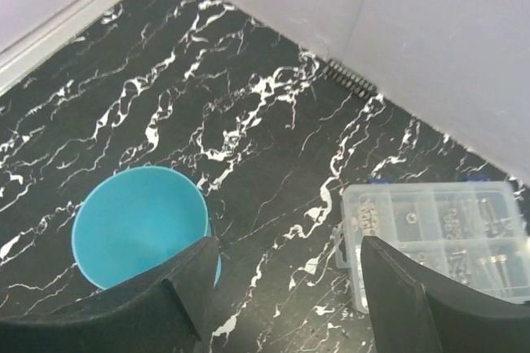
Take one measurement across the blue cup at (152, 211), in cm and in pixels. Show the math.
Real size ≈ 8.4 cm
Opposite edges: (73, 252), (198, 189)
Apparent size = √((198 - 73)² + (252 - 189)²) = 140 px
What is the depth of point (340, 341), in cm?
37.0
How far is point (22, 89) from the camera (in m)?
0.428
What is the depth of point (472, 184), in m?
0.403
